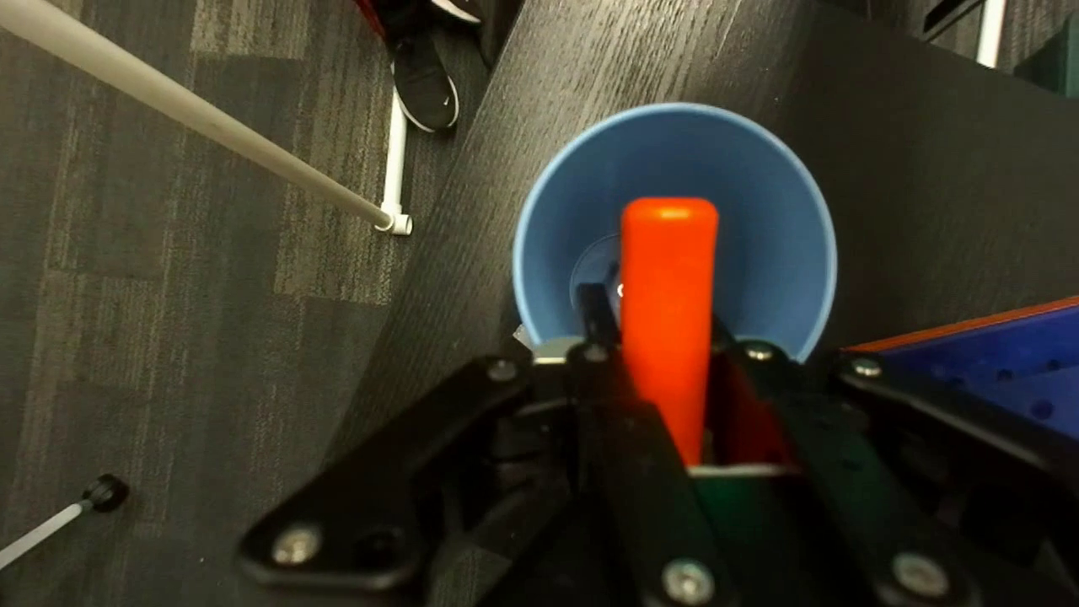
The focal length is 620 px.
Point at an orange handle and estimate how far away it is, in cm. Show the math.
Position in the image: (668, 224)
Endpoints: (621, 327), (710, 333)
Size in pixels = √((710 - 621)² + (333 - 327)²) = 89 px
Actual size ≈ 1.9 cm
Distance = focal length × actual size / size in pixels = 620 × 1.9 / 89 = 13.2 cm
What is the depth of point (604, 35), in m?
0.353
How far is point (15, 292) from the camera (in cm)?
141.3
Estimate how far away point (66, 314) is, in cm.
140.0
